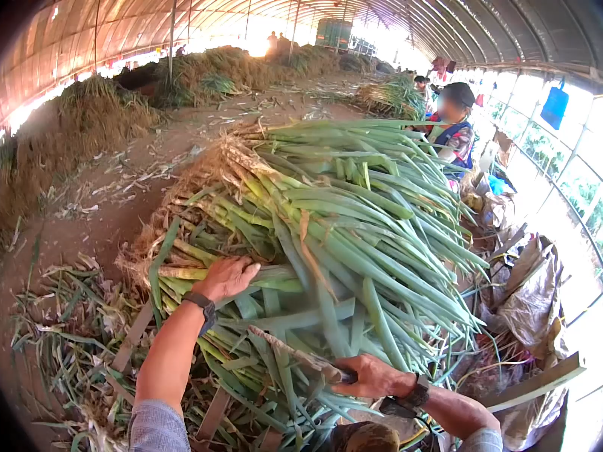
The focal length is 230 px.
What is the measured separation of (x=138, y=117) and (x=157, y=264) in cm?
242.2

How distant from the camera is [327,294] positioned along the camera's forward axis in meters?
0.451

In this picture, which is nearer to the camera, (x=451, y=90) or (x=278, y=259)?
(x=278, y=259)

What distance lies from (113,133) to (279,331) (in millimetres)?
2801

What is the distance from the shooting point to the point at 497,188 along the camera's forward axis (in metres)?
1.488

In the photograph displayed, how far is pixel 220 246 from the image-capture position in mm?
637

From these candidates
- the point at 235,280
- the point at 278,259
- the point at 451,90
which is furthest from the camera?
the point at 451,90

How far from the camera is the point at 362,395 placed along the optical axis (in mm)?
292

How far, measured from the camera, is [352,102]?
380.7 cm

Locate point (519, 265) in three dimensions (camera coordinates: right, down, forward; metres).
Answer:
(1.300, 0.232, 0.909)

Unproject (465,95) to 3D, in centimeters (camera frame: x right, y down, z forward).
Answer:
(89.0, -73.6, 88.6)

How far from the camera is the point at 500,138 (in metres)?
2.031

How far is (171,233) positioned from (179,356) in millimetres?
447

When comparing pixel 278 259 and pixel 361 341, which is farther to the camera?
pixel 278 259

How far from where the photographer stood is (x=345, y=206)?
0.499 meters

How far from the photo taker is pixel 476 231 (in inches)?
54.04

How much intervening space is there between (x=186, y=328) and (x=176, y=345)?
0.039 metres

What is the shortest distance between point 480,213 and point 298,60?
21.373 feet

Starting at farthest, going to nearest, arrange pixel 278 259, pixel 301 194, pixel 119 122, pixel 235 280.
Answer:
pixel 119 122
pixel 278 259
pixel 301 194
pixel 235 280

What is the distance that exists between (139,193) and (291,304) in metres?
1.503

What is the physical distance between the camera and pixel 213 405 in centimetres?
42.5

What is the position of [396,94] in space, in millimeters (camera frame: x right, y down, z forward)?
(1527, -2175, 3120)
